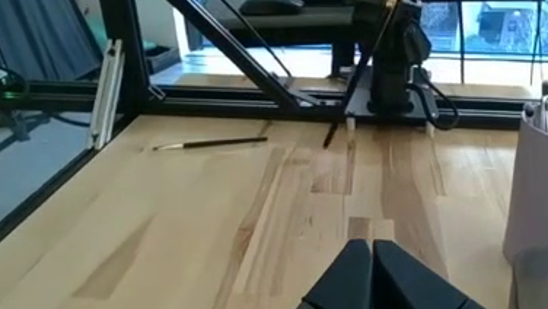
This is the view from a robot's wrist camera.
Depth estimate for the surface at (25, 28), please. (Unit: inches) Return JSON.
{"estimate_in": 106.2}
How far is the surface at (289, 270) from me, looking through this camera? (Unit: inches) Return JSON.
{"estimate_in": 15.7}
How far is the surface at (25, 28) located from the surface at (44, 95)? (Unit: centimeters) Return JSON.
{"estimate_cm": 224.9}
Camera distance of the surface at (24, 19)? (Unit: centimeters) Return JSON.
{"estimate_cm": 269.0}
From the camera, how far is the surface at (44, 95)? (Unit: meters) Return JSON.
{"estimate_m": 0.748}
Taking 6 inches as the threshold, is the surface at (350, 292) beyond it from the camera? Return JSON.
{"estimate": false}
